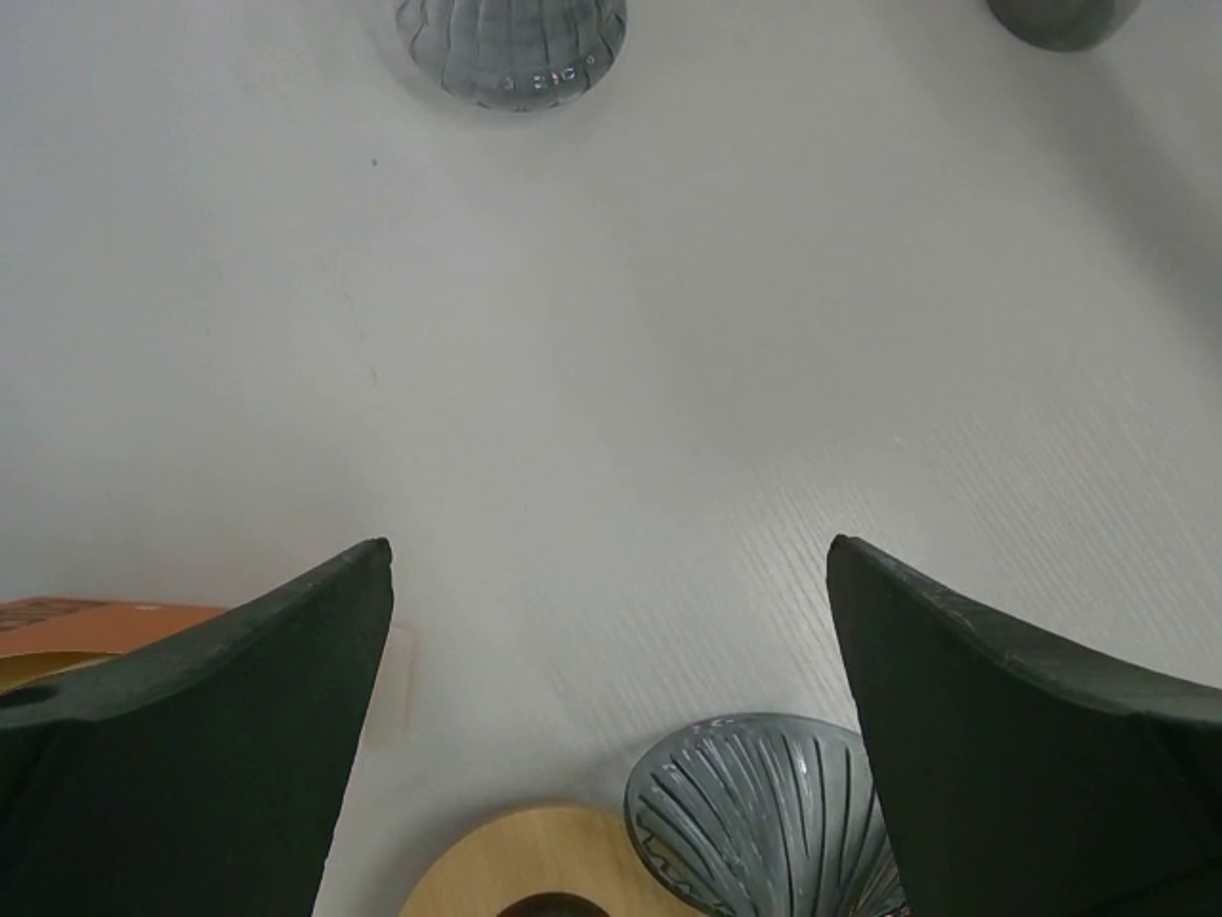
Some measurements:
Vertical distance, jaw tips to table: 0.174 m
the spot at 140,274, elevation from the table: 0.000 m
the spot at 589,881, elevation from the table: 0.024 m
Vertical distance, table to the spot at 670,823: 0.017 m
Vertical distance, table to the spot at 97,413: 0.000 m
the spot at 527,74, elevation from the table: 0.026 m
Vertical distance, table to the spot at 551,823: 0.023 m
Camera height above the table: 0.323 m
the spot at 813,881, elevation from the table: 0.017 m
